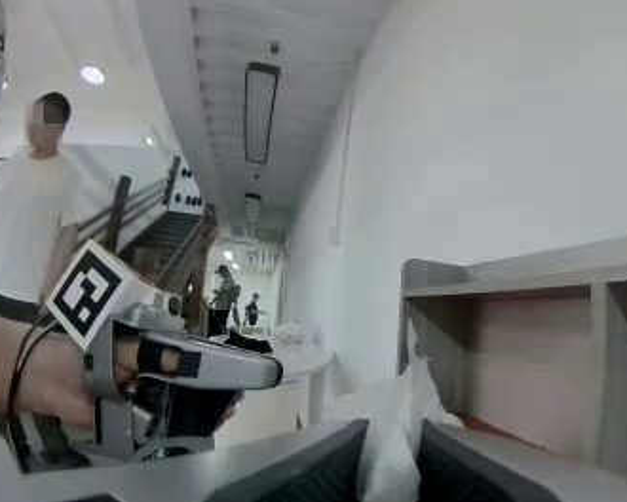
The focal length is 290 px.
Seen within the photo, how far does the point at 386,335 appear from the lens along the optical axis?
77.6 cm

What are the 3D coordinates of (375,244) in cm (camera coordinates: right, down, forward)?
(20.6, -2.5, 96.0)

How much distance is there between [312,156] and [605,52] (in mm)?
3018

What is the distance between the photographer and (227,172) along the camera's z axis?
12.163 feet

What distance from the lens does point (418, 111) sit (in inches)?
30.77

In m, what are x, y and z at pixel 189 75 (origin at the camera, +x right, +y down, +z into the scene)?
(-0.958, -1.269, 1.997)

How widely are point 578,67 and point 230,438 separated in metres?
1.256

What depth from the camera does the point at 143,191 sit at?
5036 millimetres

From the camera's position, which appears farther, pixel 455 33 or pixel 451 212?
pixel 455 33

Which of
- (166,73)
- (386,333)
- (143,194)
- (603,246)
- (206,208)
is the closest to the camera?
(603,246)

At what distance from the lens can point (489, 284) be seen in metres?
0.254

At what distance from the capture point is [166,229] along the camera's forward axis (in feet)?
17.692

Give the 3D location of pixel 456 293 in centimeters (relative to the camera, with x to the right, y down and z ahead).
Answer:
(16.7, 4.9, 30.5)

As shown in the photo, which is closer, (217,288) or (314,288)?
(314,288)

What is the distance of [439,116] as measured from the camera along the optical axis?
65.3cm

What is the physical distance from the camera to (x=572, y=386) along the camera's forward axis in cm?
22.3

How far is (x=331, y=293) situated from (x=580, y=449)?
1.323m

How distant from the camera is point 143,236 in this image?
4.887 meters

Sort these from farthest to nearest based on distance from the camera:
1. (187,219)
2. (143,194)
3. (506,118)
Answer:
1. (187,219)
2. (143,194)
3. (506,118)

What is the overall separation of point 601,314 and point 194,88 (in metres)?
2.688

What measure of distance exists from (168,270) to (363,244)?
2.281 m

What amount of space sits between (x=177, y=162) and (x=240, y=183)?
11.147 feet

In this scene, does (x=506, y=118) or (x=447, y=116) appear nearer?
(x=506, y=118)
